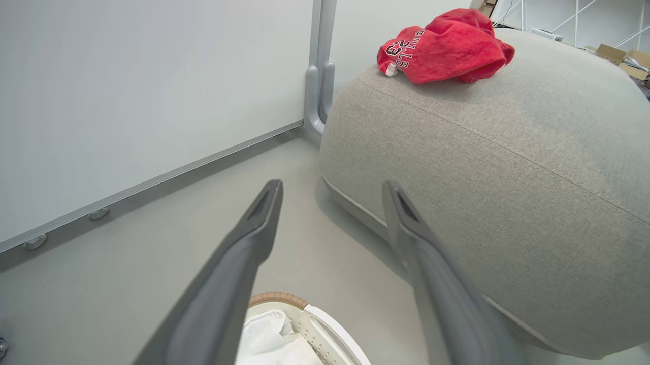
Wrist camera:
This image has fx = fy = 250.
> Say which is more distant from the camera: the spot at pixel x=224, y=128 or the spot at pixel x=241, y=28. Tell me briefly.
I'd go with the spot at pixel x=224, y=128.
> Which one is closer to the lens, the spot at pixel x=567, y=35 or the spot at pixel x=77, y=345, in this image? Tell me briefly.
The spot at pixel x=77, y=345 is closer to the camera.
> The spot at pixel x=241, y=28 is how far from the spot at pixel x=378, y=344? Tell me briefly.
I get 63.5 cm.
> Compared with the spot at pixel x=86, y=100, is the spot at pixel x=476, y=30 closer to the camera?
Yes.
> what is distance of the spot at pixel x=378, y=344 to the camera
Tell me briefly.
Around 40.8 cm.
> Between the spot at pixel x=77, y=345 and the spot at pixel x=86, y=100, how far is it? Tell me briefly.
Approximately 37.9 cm.
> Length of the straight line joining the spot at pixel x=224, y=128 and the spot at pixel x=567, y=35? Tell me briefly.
Somewhere around 393.5 cm.
